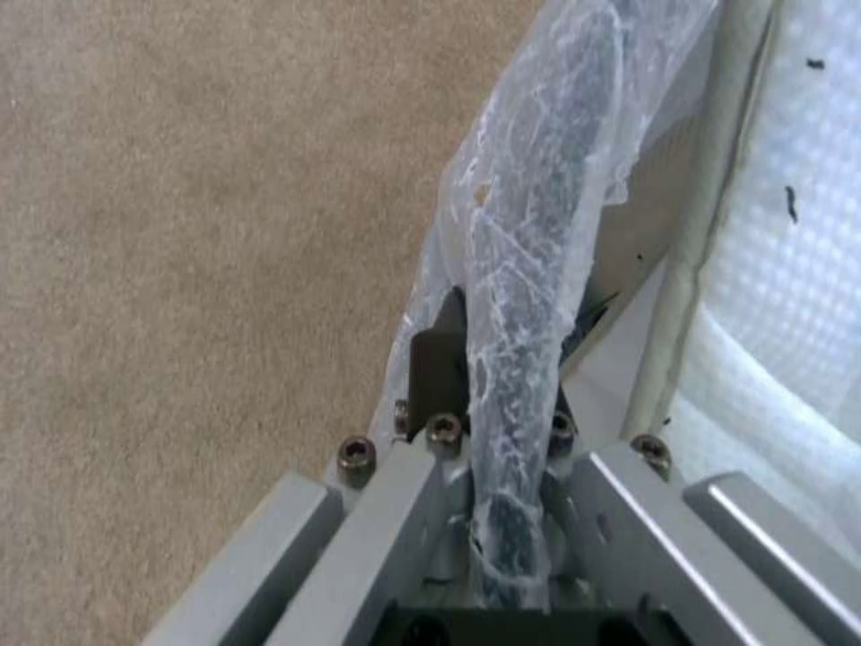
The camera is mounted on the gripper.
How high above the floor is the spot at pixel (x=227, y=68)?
0.00 meters.
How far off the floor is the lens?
0.38 meters.
